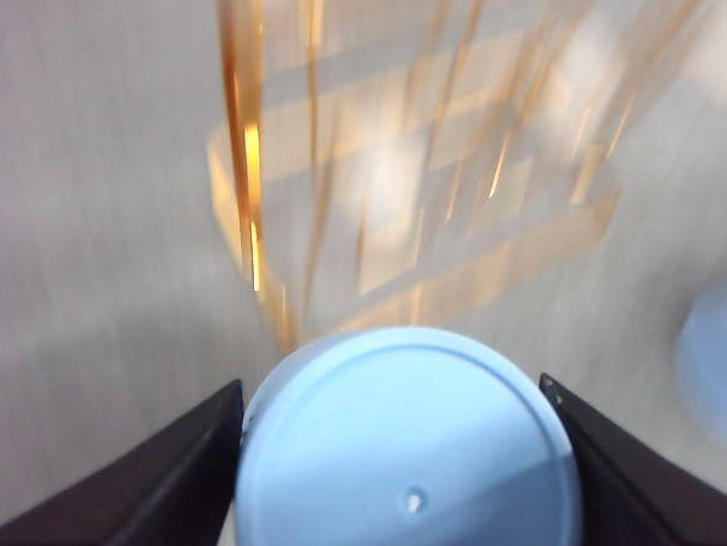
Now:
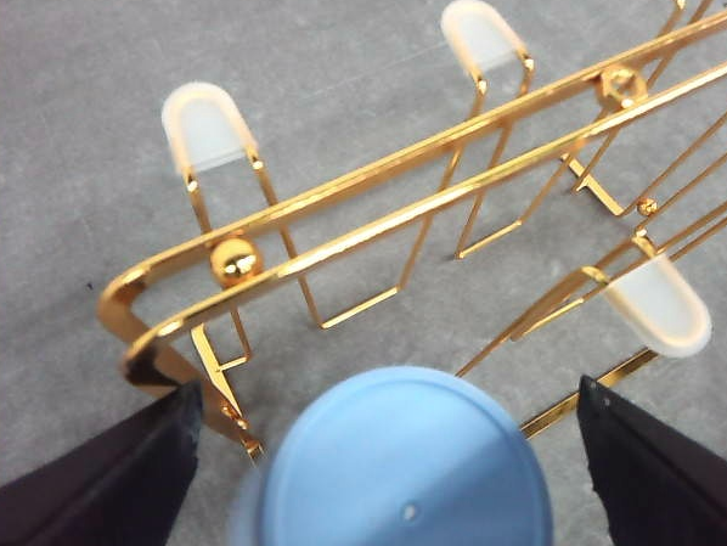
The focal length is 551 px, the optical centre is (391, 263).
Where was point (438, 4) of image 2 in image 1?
out of view
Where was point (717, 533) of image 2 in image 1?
on the gripper
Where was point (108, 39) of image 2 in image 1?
out of view
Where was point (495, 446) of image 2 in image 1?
moved
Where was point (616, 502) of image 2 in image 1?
on the gripper
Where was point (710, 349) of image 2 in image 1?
[615, 233]
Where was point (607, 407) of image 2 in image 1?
on the gripper
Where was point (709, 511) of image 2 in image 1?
on the gripper
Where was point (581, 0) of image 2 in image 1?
out of view
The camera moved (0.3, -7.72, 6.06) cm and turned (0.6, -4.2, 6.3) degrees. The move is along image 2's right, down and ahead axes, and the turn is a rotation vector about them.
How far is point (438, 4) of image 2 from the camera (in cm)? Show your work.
In image 1: out of view, so can't triangulate
Depth by eye: about 37.3 cm
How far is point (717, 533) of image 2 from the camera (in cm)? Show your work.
In image 1: it moves with the camera, so can't triangulate
Depth by eye: about 7.8 cm
